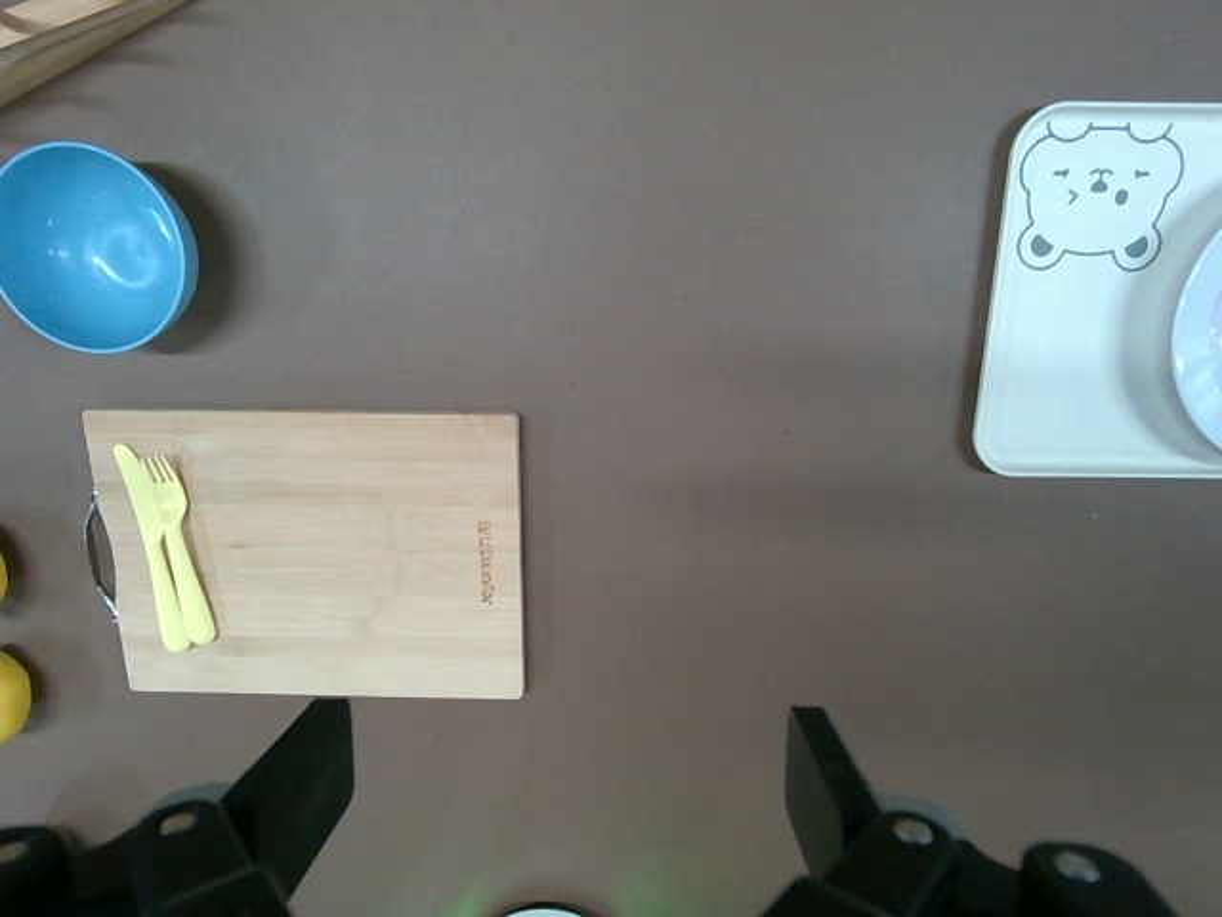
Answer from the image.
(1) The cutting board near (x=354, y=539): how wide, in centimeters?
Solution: approximately 32.6 cm
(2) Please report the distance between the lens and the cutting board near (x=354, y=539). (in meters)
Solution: approximately 0.578 m
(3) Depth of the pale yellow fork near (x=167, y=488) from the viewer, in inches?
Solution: approximately 22.2 in
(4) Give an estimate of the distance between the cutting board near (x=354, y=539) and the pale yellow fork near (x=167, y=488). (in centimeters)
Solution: approximately 14.7 cm
